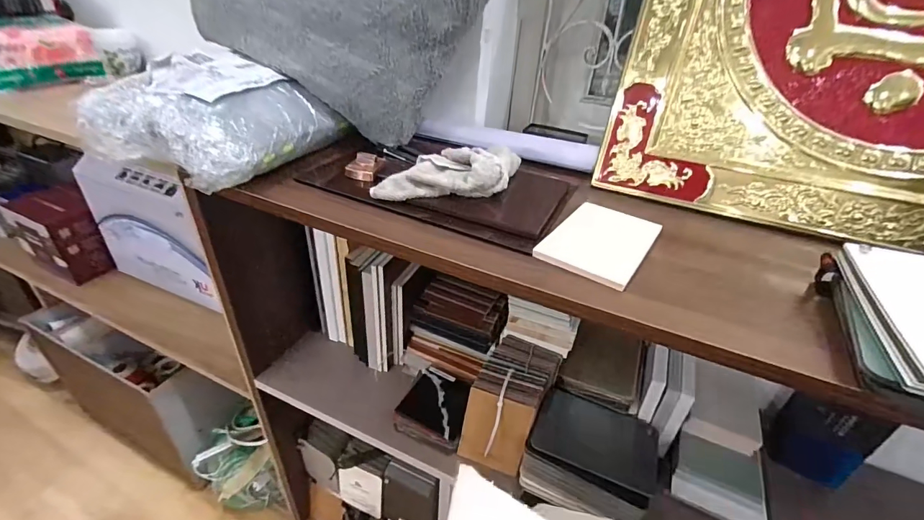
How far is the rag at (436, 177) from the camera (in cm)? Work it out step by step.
Endpoints: (370, 188), (509, 182)
True size ~ 16.4 cm
Apparent size = sqrt((509 - 370)**2 + (188 - 182)**2) = 139 px
Focal length ~ 420 px
Distance from the camera = focal length * true size / apparent size = 420 * 16.4 / 139 = 49.6 cm
